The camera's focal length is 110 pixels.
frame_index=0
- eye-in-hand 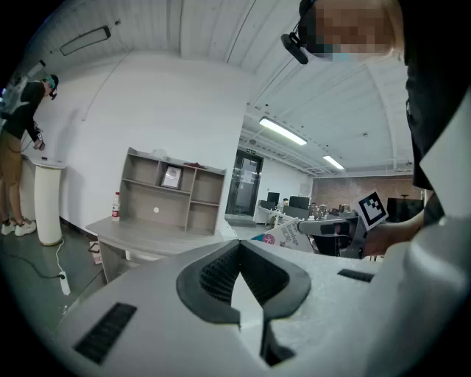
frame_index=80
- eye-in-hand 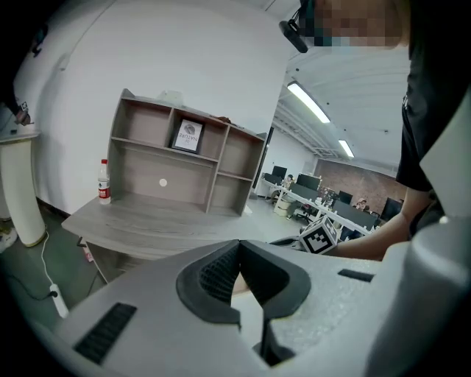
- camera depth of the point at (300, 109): 223.2 centimetres
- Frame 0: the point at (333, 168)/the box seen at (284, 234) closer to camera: The box seen at (284, 234)
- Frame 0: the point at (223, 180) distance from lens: 95.8 centimetres
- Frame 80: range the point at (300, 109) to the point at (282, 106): 47.4 centimetres
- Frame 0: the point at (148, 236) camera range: 60.8 centimetres
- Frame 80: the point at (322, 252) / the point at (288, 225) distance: 270.4 centimetres
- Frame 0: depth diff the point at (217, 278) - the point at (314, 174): -482.0 centimetres
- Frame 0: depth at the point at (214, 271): 6.8 centimetres
